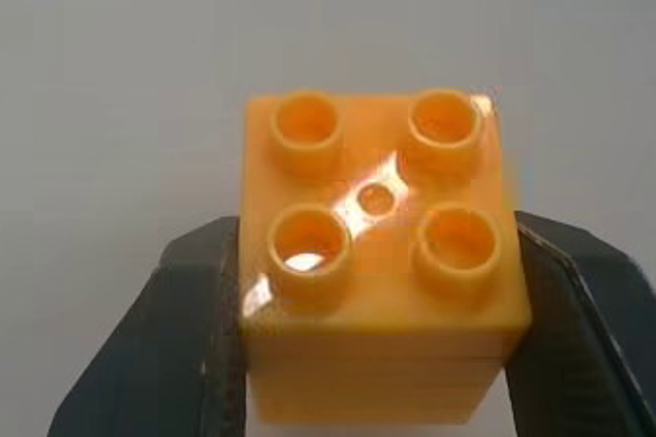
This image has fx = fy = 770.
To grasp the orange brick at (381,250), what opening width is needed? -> 3.1 centimetres.
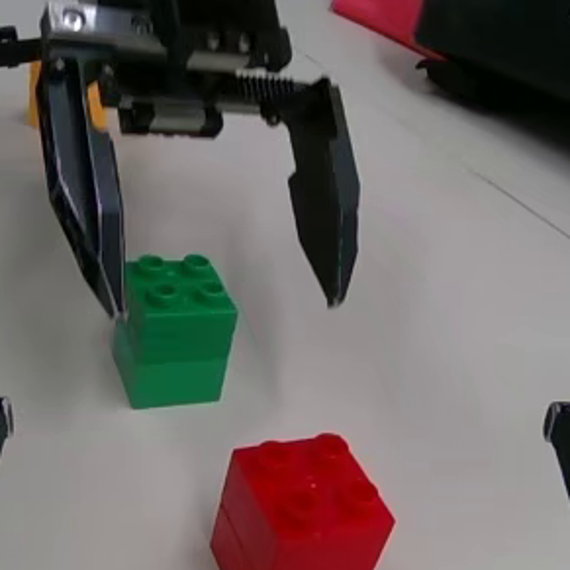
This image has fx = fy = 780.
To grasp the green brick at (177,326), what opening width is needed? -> 3.2 centimetres.
